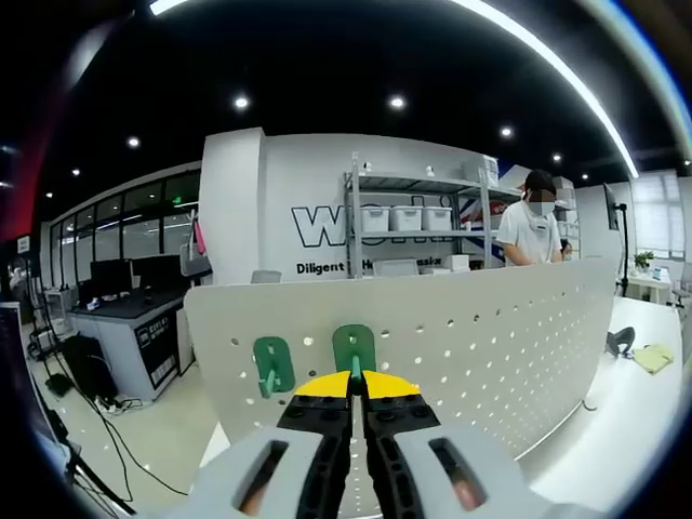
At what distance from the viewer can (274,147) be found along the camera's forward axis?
7.763 feet

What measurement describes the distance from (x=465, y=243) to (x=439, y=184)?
3.315 feet

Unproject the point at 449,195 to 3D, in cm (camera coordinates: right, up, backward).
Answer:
(129.0, 92.5, -274.3)

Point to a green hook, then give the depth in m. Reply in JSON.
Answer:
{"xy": [354, 348], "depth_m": 0.127}

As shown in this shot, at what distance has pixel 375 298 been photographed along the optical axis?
5.76 inches

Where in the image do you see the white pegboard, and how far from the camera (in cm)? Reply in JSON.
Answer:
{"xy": [487, 335], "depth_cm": 16.5}

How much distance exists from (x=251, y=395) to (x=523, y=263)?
1567mm

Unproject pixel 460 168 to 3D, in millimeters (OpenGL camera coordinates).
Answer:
(1537, 1376, -2786)

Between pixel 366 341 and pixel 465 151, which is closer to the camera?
pixel 366 341

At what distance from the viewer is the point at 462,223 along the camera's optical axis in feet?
9.08

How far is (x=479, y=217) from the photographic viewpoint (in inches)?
106.66

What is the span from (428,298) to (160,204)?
3911mm

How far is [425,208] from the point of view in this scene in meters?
2.13

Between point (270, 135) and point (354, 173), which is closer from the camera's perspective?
point (354, 173)

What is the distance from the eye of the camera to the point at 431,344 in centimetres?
15.6

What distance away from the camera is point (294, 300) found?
138 millimetres

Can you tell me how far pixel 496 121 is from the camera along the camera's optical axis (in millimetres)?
2218

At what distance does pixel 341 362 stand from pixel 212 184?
260.5cm

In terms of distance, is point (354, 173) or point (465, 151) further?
point (465, 151)
